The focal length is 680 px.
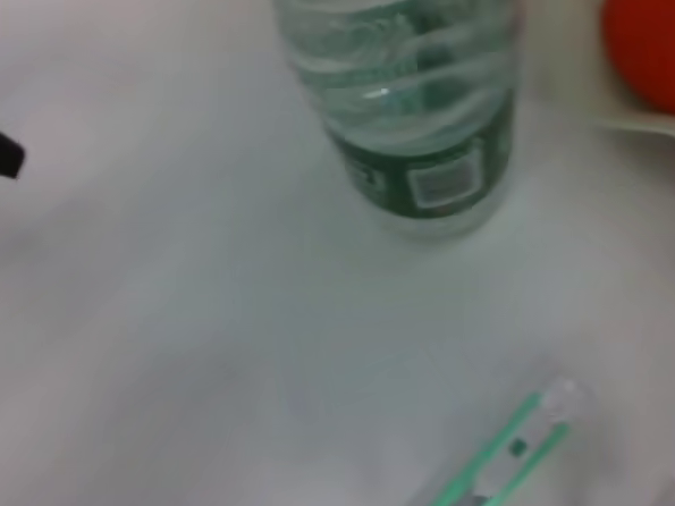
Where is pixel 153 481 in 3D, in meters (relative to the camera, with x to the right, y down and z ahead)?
(-0.066, 0.082, 0.249)

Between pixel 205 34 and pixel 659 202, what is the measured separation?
19.6cm

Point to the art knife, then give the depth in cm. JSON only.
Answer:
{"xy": [497, 462], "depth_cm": 22.7}

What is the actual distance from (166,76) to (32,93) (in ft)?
0.206

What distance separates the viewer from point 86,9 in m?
0.318

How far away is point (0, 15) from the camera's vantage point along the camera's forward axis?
1.075 feet

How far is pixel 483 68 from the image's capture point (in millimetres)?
160

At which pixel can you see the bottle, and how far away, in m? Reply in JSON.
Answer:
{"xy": [420, 104], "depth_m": 0.161}

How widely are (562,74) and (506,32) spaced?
0.118 meters

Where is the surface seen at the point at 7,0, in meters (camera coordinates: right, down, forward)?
(-0.155, -0.119, 0.329)

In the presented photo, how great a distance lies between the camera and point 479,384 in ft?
0.777

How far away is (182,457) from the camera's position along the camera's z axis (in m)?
0.249

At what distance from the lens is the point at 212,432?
0.820 ft

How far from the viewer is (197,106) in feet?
0.957

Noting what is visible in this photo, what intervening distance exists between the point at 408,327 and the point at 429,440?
4.0 cm

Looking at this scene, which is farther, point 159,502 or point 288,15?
point 159,502

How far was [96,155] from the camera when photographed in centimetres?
29.4

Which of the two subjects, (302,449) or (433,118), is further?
(302,449)

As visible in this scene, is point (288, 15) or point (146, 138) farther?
point (146, 138)
